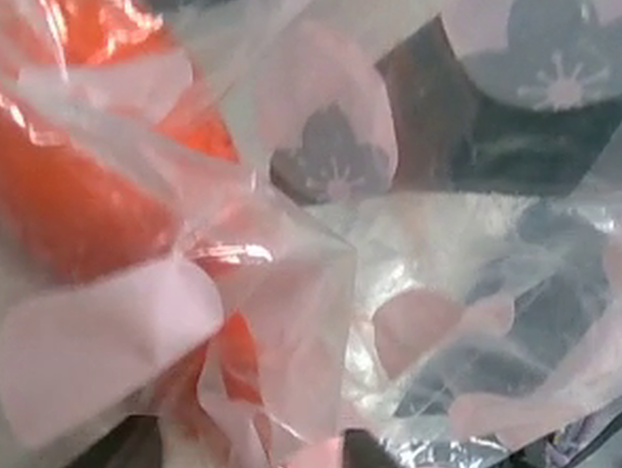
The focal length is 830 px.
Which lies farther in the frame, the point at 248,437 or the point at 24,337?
the point at 248,437

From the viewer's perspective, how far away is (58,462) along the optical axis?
0.467 feet

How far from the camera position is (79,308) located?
11.7cm

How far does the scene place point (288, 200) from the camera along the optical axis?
0.138 metres

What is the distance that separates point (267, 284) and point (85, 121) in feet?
0.127

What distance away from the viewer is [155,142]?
124 millimetres

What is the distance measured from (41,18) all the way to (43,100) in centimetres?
1.2

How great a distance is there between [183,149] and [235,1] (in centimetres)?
4.2

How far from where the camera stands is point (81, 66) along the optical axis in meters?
0.121

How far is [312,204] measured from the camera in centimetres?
14.7

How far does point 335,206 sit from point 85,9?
5.2cm

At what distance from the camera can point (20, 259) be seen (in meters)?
0.137

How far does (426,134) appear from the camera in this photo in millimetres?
145

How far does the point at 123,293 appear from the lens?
0.382 ft

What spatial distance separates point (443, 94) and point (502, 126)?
12 mm

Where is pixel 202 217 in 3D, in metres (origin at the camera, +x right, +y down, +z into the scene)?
(-0.017, -0.002, 0.129)

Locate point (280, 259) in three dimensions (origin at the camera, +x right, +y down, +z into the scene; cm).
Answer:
(-0.5, 0.4, 13.6)

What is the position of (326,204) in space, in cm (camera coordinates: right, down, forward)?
(0.3, -0.5, 14.7)
